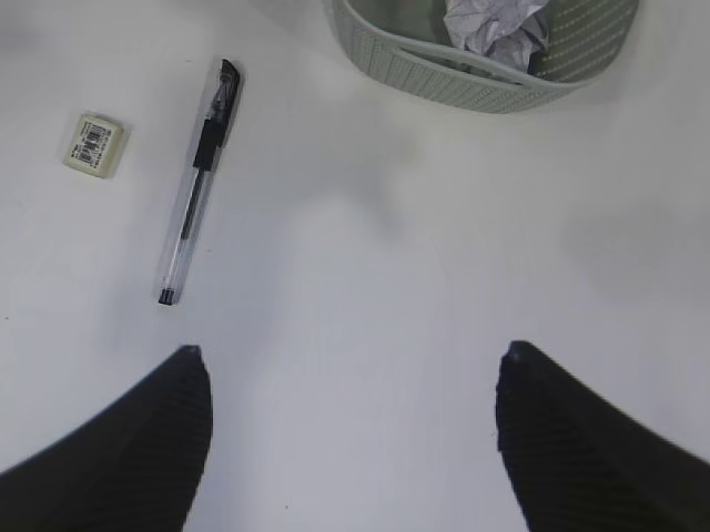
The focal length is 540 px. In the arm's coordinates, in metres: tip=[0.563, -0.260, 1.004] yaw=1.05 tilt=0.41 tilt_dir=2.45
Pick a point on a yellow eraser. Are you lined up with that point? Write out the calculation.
Yellow eraser: at (92, 145)
Going straight down, the gripper lands at: (320, 279)
Error right in the picture ≈ -0.129 m
Error up in the picture ≈ 0.079 m
Picture right, in the arm's axes = (cos(yaw), sin(yaw)) = (cos(1.05), sin(1.05)) = (0.498, 0.867)
Picture up, in the arm's axes = (-sin(yaw), cos(yaw)) = (-0.867, 0.498)
Move = error right * picture right + error up * picture up = -0.129 * (0.498, 0.867) + 0.079 * (-0.867, 0.498) = (-0.133, -0.073) m
Goal = tip + move = (0.563, -0.260) + (-0.133, -0.073) = (0.430, -0.333) m
Length of the move = sqrt((-0.133)^2 + (-0.073)^2) = 0.152 m
Lined up (within 0.02 m)? 0.152 >= 0.02, so no
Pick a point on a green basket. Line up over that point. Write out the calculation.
Green basket: at (466, 83)
Going straight down, the gripper lands at: (320, 279)
Error right in the picture ≈ 0.073 m
Error up in the picture ≈ 0.103 m
Picture right, in the arm's axes = (cos(yaw), sin(yaw)) = (cos(1.05), sin(1.05)) = (0.498, 0.867)
Picture up, in the arm's axes = (-sin(yaw), cos(yaw)) = (-0.867, 0.498)
Move = error right * picture right + error up * picture up = 0.073 * (0.498, 0.867) + 0.103 * (-0.867, 0.498) = (-0.053, 0.115) m
Goal = tip + move = (0.563, -0.260) + (-0.053, 0.115) = (0.510, -0.145) m
Length of the move = sqrt((-0.053)^2 + 0.115^2) = 0.127 m
Lined up to begin with (within 0.02 m)? 0.127 >= 0.02, so no
